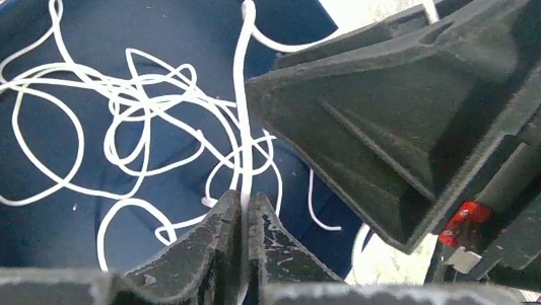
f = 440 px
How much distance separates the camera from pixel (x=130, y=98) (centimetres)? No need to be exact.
22 centimetres.

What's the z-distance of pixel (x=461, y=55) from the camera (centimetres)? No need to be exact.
Its depth is about 10 centimetres.

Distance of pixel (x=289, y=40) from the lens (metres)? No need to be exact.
Roughly 0.26 metres.

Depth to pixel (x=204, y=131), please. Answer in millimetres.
Maybe 241 millimetres.

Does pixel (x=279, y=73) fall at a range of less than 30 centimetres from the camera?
Yes.

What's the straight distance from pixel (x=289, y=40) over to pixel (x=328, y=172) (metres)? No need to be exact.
I get 0.13 metres.

